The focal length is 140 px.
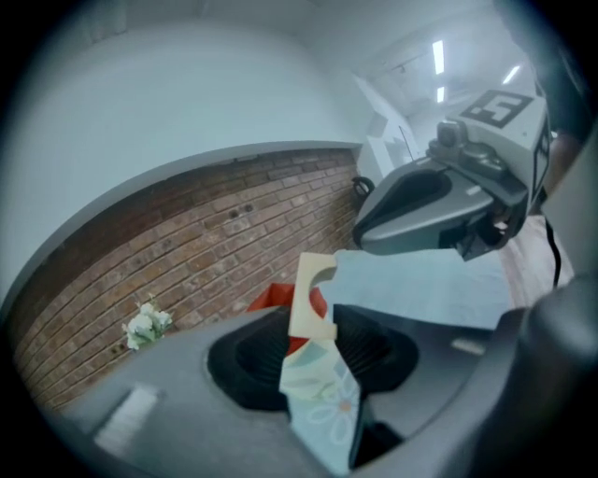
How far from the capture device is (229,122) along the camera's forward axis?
426 millimetres

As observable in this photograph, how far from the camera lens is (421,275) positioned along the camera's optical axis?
39.0 cm

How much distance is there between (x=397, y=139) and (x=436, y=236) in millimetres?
2583

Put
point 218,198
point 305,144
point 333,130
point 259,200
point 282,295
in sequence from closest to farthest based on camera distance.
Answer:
point 282,295 → point 218,198 → point 259,200 → point 305,144 → point 333,130

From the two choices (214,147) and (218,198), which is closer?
(214,147)

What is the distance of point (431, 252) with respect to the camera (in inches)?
18.18

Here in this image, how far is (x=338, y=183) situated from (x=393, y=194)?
3.183 feet

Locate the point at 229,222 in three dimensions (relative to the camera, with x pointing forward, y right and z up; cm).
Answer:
(55.0, -31.8, 6.0)

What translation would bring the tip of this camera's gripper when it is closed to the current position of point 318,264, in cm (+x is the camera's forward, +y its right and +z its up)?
(0.9, 0.3, 3.0)

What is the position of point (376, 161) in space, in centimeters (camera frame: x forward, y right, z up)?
(103.2, 59.8, 64.0)

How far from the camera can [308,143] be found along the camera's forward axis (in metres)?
0.705

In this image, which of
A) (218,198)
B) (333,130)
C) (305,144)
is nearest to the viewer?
(218,198)

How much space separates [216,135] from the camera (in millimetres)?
401

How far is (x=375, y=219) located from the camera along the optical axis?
103mm

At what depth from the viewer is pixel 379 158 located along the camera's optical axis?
1.063 meters

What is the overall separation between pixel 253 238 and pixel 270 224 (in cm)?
10.7

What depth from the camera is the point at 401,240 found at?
0.085 metres

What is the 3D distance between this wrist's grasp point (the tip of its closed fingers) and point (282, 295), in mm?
226

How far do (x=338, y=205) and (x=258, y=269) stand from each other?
0.679 metres

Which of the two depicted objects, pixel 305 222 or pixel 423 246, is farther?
pixel 305 222

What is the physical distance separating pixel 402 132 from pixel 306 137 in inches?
78.41

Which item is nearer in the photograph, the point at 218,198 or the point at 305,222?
the point at 218,198

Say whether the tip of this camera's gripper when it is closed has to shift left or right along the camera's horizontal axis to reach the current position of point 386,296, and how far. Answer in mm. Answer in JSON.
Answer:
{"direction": "right", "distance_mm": 254}

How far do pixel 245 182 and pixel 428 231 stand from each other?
679 mm

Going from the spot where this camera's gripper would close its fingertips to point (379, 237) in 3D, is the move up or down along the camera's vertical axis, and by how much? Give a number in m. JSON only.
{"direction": "up", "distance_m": 0.053}

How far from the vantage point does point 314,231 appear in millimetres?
816

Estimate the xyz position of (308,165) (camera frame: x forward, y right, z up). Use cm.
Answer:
(82.8, 2.4, 44.7)
